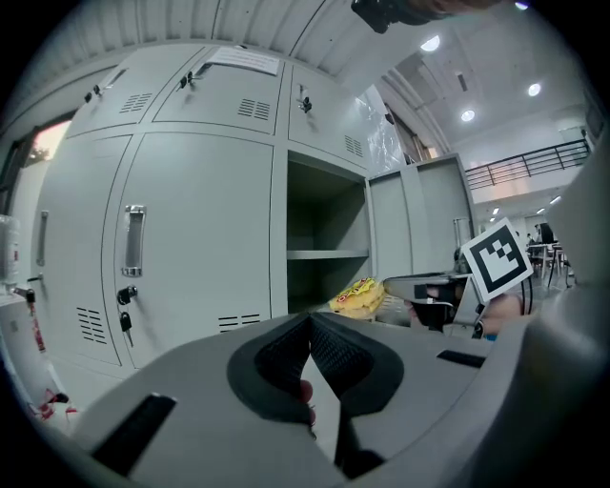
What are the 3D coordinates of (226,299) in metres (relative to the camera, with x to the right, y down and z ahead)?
(-0.122, 0.086, 0.195)

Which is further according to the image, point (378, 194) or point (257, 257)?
point (378, 194)

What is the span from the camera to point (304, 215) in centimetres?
72.4

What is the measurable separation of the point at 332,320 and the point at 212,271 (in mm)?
186

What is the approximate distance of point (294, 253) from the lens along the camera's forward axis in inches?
12.25

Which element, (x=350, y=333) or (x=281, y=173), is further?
(x=281, y=173)

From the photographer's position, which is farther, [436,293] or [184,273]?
[184,273]

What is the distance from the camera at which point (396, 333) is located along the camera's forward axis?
6.7 centimetres

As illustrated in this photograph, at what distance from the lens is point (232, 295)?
0.200 metres

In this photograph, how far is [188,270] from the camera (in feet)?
0.568

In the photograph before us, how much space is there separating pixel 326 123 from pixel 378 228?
32.3 cm

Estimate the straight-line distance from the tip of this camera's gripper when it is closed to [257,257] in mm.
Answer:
146

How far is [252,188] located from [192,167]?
108 millimetres

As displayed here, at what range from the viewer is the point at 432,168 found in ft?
0.840

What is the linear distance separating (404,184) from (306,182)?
0.283 metres

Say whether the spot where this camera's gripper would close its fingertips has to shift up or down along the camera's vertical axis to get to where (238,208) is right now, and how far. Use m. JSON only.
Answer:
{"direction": "up", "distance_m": 0.111}

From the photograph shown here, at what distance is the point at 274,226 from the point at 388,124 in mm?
992

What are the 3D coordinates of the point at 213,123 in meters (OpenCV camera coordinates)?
(-0.173, -0.227, 0.195)

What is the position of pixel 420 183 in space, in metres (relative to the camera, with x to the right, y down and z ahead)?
(0.272, -0.144, 0.274)

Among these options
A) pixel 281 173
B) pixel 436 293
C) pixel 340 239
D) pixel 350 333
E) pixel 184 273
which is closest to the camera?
pixel 350 333

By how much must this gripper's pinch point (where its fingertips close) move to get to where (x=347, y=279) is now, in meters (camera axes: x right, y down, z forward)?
(0.144, 0.079, 0.400)

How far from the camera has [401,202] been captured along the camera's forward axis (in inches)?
12.40

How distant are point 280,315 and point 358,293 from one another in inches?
5.39

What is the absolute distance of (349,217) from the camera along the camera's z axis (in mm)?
505

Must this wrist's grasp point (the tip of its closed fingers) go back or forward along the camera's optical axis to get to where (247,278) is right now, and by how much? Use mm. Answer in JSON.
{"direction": "forward", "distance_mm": 104}

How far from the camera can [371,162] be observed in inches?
15.63

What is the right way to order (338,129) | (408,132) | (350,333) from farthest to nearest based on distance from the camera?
(408,132) > (338,129) > (350,333)
